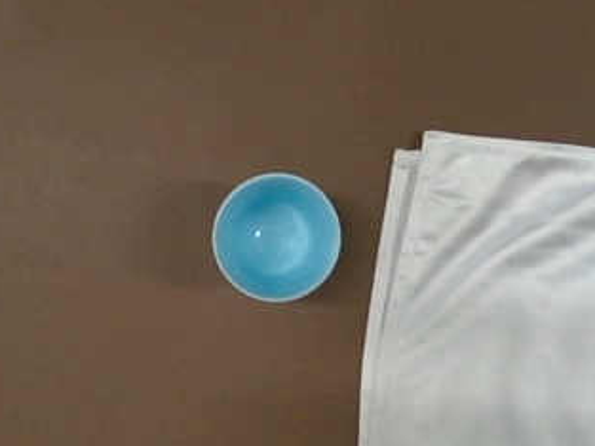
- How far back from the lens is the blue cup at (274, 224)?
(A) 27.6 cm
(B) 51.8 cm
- B
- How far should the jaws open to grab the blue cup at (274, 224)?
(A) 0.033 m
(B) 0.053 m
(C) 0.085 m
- C
